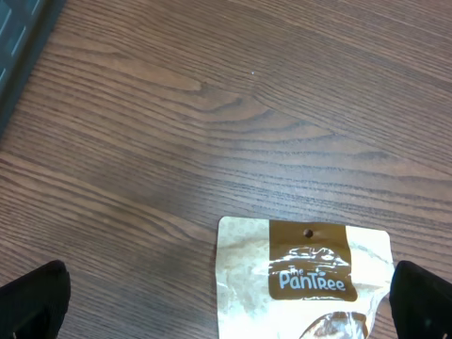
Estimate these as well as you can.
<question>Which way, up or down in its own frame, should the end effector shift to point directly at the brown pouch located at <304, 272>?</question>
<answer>down</answer>
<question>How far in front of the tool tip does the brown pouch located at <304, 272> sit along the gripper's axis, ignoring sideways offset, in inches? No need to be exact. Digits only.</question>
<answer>4</answer>
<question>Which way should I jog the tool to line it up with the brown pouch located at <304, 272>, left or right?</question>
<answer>right</answer>
